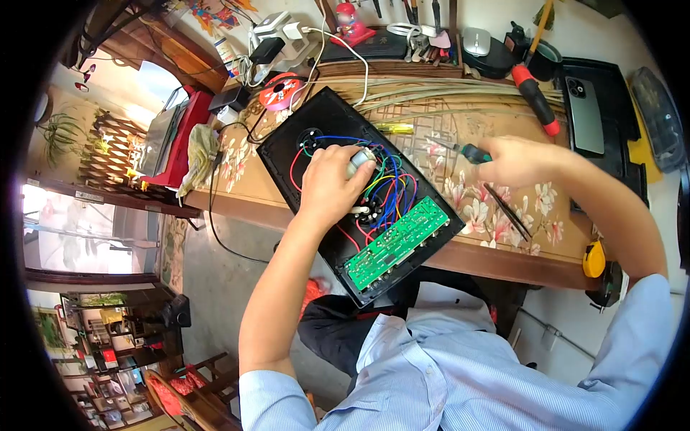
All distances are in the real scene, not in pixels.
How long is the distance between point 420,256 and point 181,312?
2.134 meters

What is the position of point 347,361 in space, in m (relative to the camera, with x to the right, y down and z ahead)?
(-0.030, 0.387, 0.514)

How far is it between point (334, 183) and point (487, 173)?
7.53 inches

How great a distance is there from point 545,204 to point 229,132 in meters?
0.721

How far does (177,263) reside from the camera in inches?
60.70

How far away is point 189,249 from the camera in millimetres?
1498

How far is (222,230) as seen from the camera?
4.500ft

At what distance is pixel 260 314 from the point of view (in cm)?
23.8

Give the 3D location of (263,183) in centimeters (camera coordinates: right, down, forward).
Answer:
(-19.8, -7.6, 42.7)

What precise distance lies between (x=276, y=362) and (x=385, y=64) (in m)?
0.542

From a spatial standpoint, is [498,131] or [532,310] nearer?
[498,131]

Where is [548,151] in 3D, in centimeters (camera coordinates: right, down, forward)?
(20.2, -7.3, 16.2)

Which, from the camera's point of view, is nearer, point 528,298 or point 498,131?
point 498,131

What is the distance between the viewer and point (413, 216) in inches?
11.56

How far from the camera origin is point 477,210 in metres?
0.315

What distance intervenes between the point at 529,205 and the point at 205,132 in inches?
29.16

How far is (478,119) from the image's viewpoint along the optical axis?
326 millimetres

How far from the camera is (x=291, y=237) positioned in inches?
10.66

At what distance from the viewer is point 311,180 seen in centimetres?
28.8

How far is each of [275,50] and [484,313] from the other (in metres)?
0.727
